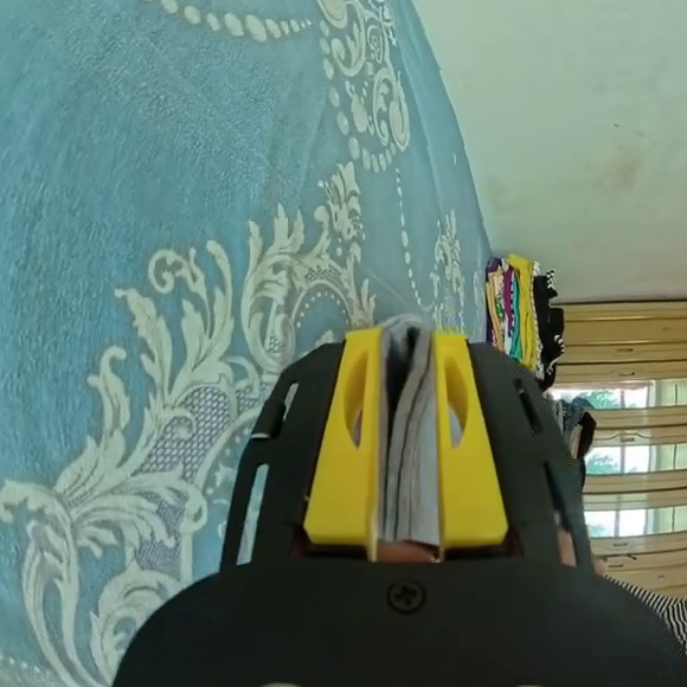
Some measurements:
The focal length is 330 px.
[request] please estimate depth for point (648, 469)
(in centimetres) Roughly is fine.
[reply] 109
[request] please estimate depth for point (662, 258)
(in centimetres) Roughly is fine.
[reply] 89
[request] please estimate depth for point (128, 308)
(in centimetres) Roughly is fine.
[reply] 10
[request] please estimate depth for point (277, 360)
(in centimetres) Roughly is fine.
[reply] 17
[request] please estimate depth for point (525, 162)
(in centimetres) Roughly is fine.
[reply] 67
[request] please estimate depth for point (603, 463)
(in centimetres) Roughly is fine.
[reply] 122
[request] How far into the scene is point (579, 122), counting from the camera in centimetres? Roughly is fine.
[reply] 50
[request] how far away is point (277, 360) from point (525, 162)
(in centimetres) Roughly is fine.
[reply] 82
